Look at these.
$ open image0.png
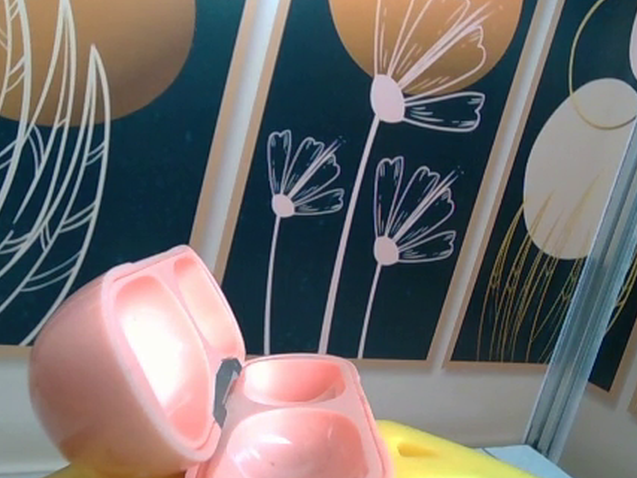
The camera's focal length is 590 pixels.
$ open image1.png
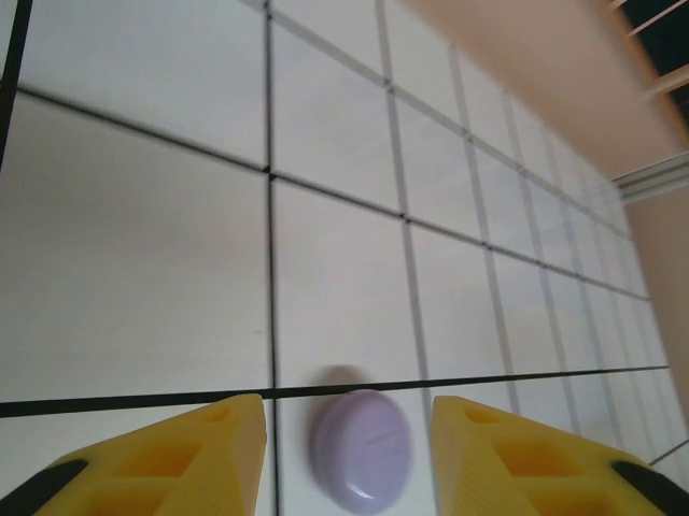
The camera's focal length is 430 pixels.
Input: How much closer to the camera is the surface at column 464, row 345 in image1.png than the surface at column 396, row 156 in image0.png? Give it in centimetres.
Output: 38.0 centimeters
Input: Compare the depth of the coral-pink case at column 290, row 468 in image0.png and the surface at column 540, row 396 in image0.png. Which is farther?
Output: the surface at column 540, row 396 in image0.png
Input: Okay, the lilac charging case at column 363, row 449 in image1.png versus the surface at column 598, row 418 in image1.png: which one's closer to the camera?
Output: the lilac charging case at column 363, row 449 in image1.png
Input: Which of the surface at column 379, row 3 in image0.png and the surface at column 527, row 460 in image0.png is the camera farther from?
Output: the surface at column 527, row 460 in image0.png
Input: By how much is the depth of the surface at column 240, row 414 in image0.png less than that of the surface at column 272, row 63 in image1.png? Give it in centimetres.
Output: 14.8 centimeters
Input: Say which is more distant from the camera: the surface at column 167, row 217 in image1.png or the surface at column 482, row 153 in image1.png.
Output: the surface at column 482, row 153 in image1.png
